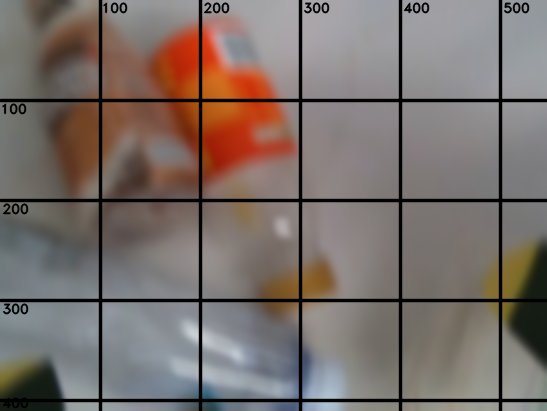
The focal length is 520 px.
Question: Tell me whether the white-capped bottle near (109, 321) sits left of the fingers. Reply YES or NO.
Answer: YES

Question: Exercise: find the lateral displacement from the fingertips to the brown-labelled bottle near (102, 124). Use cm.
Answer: 9.0 to the left

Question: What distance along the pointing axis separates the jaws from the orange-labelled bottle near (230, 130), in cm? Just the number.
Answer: 16.8

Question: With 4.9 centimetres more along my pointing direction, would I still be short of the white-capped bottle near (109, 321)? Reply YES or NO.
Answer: YES

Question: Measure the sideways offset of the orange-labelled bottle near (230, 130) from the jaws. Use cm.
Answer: 3.9 to the left

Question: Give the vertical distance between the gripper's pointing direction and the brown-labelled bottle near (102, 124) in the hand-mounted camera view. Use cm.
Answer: 0.3 up

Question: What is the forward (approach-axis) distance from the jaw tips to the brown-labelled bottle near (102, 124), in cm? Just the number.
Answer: 14.3

